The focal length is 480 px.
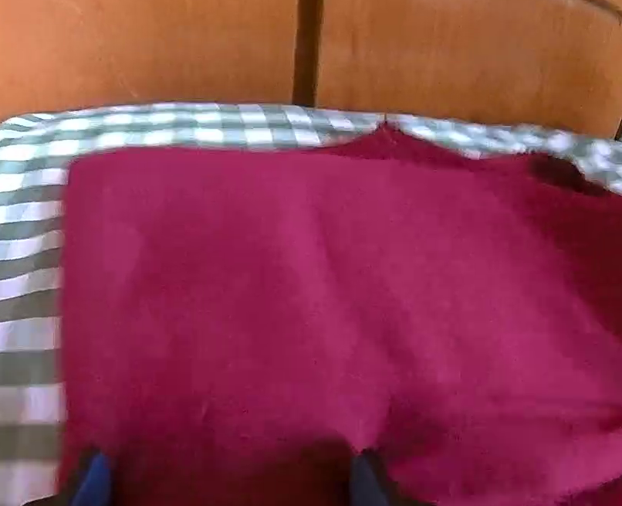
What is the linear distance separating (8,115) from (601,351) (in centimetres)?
42.3

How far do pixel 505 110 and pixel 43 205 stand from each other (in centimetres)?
40.3

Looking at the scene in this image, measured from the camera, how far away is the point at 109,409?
110mm

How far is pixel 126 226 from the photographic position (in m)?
0.158

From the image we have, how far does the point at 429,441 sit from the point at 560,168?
0.776 ft

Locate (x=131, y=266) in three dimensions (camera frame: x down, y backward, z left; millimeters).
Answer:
(4, -147, 58)

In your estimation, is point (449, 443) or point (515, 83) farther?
point (515, 83)

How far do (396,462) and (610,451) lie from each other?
0.080 m

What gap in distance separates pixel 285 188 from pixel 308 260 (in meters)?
0.038

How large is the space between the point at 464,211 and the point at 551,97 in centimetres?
32.5

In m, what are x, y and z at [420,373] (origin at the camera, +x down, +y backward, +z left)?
(0.034, -0.135, -0.033)

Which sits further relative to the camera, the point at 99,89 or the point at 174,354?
the point at 99,89

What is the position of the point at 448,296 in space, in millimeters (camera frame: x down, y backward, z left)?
(13, -159, -48)

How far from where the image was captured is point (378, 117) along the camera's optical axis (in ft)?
1.092

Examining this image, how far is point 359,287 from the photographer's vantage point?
153mm

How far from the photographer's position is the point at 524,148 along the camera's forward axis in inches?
13.46

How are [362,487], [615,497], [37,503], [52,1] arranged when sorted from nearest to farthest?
[37,503] → [362,487] → [615,497] → [52,1]

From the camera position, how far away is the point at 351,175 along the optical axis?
0.195 meters

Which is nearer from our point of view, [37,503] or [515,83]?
[37,503]

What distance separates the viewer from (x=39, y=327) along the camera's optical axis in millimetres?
156

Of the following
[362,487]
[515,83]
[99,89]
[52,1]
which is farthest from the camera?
[515,83]

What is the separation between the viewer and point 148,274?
0.145 metres

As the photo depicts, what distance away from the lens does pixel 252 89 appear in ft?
1.223
